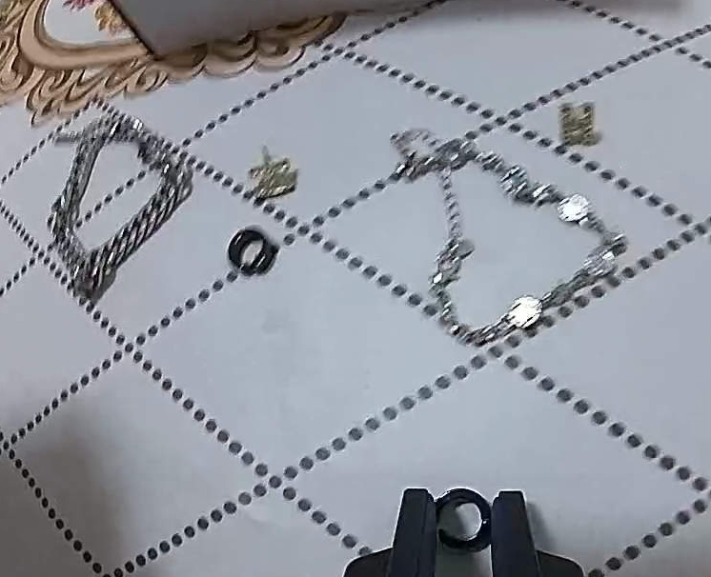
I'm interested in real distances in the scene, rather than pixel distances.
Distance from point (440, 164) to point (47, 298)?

0.140 metres

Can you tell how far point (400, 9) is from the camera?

0.190 metres

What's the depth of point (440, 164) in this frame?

0.161 metres

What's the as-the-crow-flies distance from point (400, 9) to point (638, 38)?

0.080 metres

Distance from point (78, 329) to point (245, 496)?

0.083 metres

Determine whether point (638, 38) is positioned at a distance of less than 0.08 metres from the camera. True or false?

false

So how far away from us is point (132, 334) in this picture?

0.171 metres

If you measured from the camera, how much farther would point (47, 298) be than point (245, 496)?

0.046 metres

